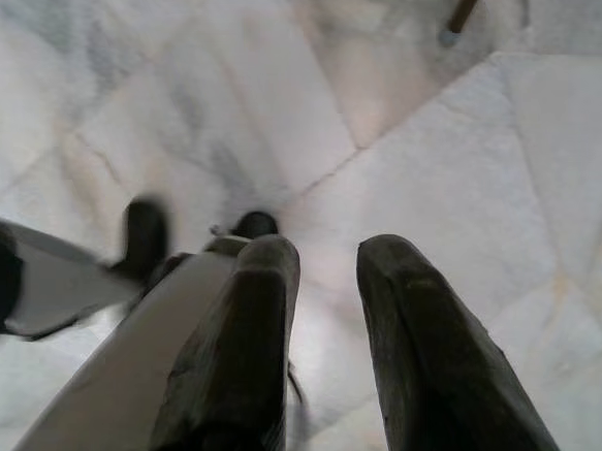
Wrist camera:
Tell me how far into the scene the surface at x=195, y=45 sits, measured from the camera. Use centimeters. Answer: Around 60 cm.
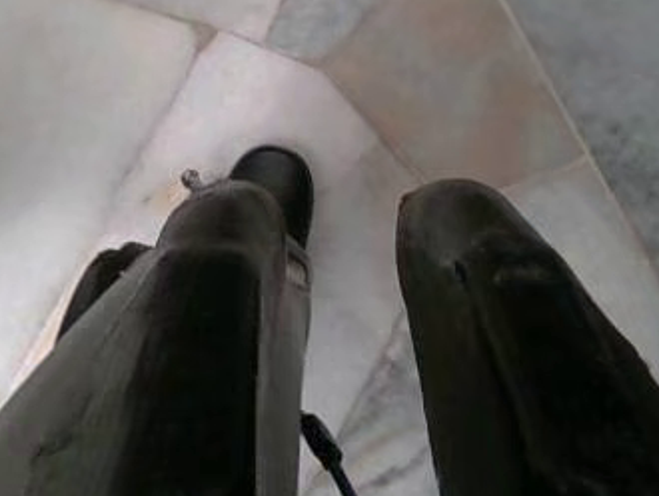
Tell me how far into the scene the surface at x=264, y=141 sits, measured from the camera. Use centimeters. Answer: Around 63 cm.
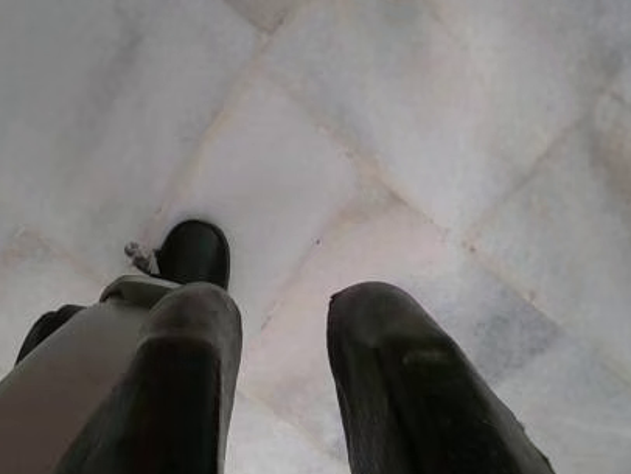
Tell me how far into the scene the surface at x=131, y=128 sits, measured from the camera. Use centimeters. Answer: Around 59 cm.
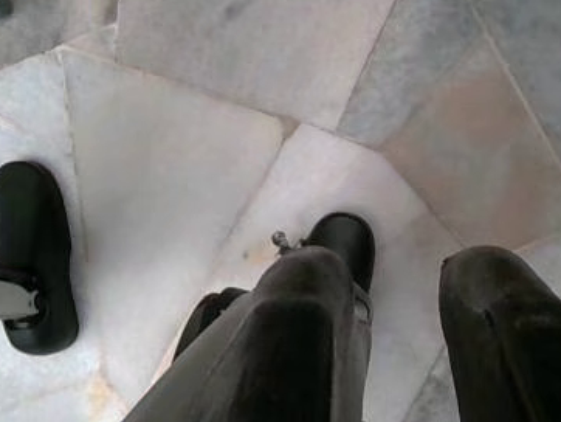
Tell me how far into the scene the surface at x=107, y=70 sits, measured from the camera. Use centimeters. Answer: Around 66 cm.
